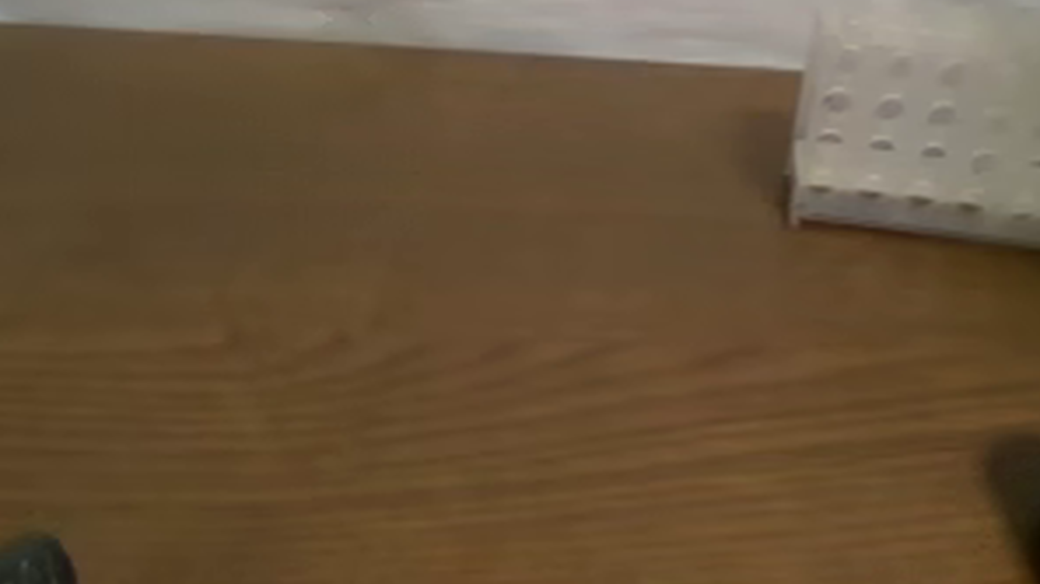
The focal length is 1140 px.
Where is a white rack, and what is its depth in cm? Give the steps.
Location: (1013, 131)
Opposite edges: (1006, 241), (1035, 8)
Size in the image = sqrt((1035 - 1006)^2 + (241 - 8)^2) = 235 px
Real size ≈ 10.3 cm
Distance = focal length * real size / size in the image = 1140 * 10.3 / 235 = 50.0 cm
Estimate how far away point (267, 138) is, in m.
0.528
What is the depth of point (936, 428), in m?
0.394
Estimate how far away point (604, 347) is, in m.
0.417
